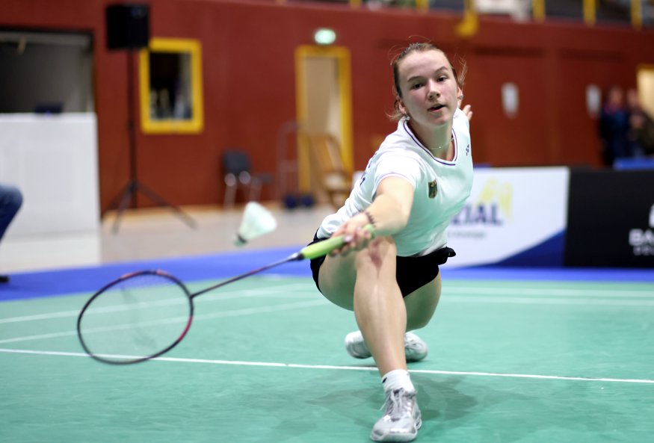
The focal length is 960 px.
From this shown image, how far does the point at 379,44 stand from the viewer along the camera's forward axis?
1819cm

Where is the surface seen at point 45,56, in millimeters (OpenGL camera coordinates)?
(-4183, 2452, -14242)

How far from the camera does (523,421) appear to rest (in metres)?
3.13

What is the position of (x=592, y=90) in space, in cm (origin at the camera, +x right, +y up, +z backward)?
(604, 298, -2184)

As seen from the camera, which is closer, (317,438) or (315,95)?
(317,438)

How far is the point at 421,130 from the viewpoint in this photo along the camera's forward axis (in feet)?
10.5

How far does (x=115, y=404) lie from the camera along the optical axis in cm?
350

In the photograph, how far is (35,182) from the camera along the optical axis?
36.7 ft

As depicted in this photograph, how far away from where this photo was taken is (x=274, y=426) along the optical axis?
10.3 ft

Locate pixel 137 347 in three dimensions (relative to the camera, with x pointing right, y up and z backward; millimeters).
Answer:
(-806, -538, -4090)

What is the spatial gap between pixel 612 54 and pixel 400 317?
20513 mm

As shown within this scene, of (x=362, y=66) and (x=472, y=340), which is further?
(x=362, y=66)

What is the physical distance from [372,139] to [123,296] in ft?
47.0

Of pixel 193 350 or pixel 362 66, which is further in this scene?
pixel 362 66

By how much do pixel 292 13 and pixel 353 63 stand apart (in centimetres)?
162

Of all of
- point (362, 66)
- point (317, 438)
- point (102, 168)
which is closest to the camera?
point (317, 438)

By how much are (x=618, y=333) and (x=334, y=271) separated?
2030 mm

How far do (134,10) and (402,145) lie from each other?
29.1ft

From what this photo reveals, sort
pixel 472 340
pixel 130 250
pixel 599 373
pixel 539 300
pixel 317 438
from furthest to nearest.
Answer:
pixel 130 250
pixel 539 300
pixel 472 340
pixel 599 373
pixel 317 438

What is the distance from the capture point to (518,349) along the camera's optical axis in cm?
438

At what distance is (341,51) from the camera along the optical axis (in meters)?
17.8

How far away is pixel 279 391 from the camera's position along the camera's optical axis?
3648 millimetres

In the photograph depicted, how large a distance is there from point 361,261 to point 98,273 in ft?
16.5
